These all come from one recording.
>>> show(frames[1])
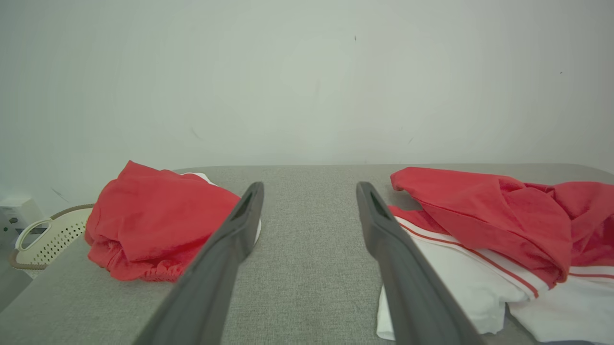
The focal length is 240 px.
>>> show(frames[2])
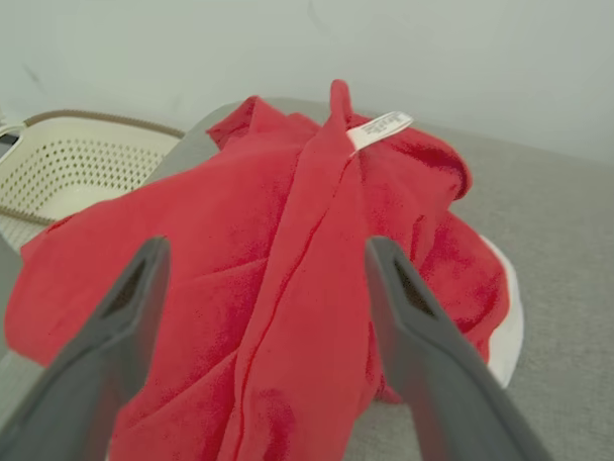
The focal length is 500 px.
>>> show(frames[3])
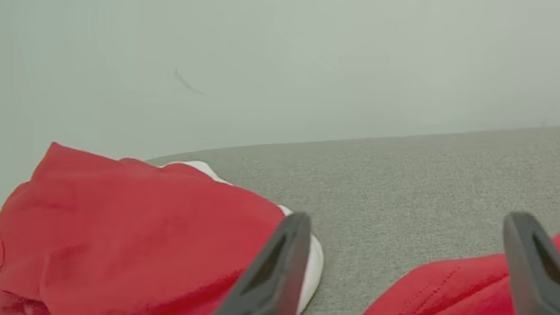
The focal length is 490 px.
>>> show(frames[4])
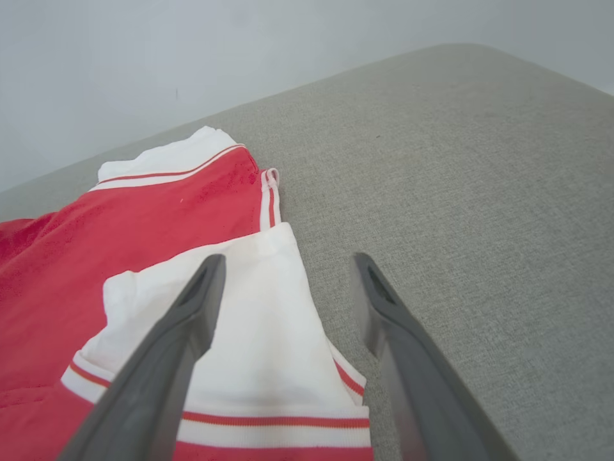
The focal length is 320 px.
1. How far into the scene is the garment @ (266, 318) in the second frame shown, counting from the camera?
~187 mm
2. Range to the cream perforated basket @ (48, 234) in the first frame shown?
~593 mm
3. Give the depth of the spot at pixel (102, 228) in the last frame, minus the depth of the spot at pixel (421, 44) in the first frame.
-289 mm
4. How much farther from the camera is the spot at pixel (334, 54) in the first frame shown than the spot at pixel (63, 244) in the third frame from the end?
315 mm
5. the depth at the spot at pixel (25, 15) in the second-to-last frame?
~654 mm
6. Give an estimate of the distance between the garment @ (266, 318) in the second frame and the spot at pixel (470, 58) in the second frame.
~463 mm
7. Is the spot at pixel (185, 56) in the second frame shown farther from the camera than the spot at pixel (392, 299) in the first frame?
yes
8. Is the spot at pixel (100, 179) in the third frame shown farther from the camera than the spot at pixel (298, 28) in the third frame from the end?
no
